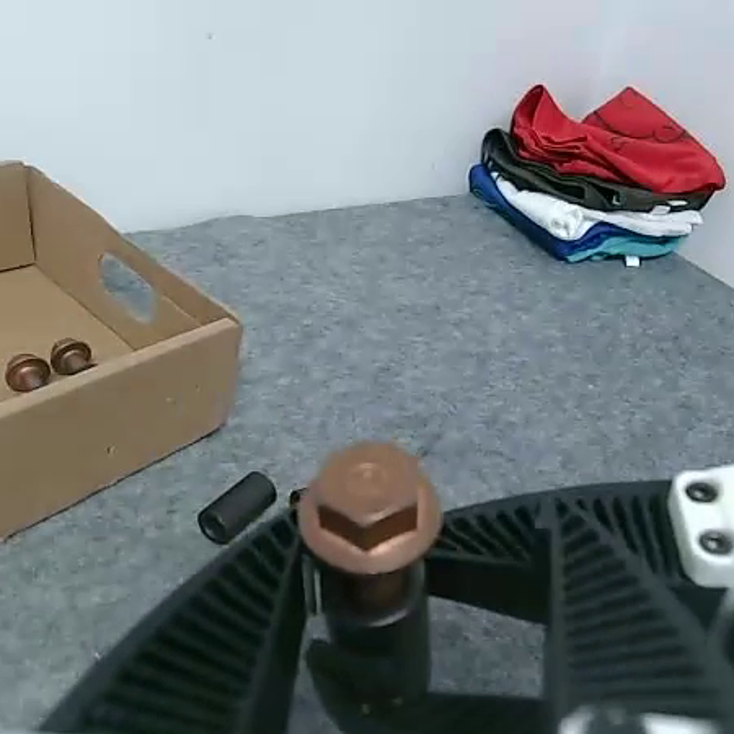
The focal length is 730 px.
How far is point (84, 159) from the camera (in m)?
0.477
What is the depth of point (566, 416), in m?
0.465
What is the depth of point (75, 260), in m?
0.422
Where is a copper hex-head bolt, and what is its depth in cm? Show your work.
Location: (367, 512)
Edge pixels: (304, 536), (431, 485)
Apparent span = √((431 − 304)² + (536 − 485)²) = 137 px
Physical span ≈ 2.0 cm
Depth = focal length × physical span / apparent span = 730 × 2.0 / 137 = 10.7 cm
